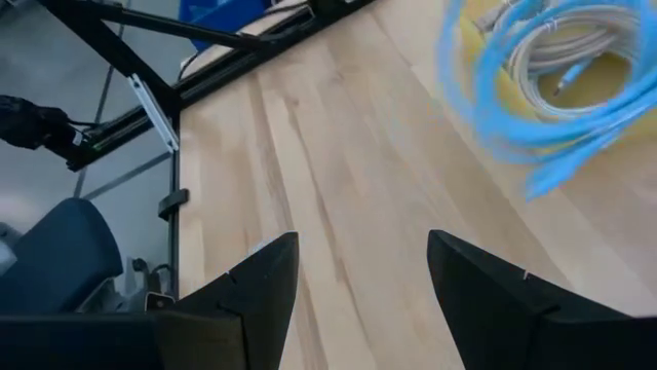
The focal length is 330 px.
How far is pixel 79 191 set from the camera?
247.3 centimetres

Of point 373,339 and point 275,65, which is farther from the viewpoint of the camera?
point 275,65

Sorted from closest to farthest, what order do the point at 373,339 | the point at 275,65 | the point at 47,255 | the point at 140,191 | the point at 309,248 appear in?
the point at 373,339, the point at 309,248, the point at 275,65, the point at 47,255, the point at 140,191

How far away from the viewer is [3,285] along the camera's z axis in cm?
115.4

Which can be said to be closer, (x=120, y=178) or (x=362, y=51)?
(x=362, y=51)

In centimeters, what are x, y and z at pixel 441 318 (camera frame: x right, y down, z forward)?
(10.9, 12.7, 32.2)

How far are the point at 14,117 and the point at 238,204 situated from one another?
0.49 metres

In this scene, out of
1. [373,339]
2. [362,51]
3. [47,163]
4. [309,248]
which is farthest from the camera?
[47,163]

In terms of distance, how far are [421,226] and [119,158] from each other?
2.71 meters

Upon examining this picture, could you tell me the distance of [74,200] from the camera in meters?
1.27

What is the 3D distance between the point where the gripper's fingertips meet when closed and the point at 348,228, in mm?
302

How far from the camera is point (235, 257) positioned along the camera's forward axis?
0.45m

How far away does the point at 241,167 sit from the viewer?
0.54 m

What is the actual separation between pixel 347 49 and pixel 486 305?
0.58 meters

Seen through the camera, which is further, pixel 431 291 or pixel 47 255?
pixel 47 255

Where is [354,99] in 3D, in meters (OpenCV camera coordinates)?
(0.039, -0.137, 0.515)

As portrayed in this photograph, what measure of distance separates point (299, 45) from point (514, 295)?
0.67 meters

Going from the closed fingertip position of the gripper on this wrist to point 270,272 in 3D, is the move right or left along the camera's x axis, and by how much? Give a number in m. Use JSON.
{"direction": "left", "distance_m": 0.024}

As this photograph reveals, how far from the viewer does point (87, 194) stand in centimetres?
241.1

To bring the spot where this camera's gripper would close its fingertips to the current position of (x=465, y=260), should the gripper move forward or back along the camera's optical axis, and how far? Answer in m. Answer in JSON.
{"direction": "back", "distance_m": 0.028}

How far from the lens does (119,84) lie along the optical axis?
304.7 centimetres

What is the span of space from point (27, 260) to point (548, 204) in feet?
5.18

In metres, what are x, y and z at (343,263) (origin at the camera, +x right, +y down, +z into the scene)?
(0.016, 0.089, 0.390)

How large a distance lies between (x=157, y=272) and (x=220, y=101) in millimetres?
351

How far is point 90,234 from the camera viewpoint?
1.12 m

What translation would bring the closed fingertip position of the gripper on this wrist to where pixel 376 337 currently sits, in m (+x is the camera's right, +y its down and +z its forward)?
(0.037, 0.134, 0.228)

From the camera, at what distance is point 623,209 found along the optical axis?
30.6 cm
